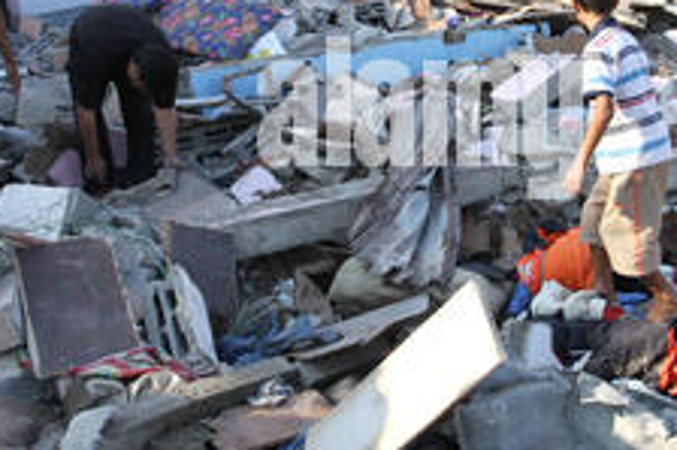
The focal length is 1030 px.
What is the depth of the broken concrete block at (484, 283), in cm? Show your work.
Edges: (452, 275), (507, 302)
Actual size ≈ 27.1 cm
Size in the image = √((507 − 452)² + (302 − 275)²) = 61 px
Distance from the camera = focal length × actual size ÷ size in the image = 1030 × 27.1 ÷ 61 = 457.6 cm
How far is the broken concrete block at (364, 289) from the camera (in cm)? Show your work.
Edges: (343, 260), (402, 299)
Actual size ≈ 31.0 cm
Size in the image = √((402 − 343)² + (299 − 260)²) = 71 px
Distance from the camera = focal length × actual size ÷ size in the image = 1030 × 31.0 ÷ 71 = 449.7 cm
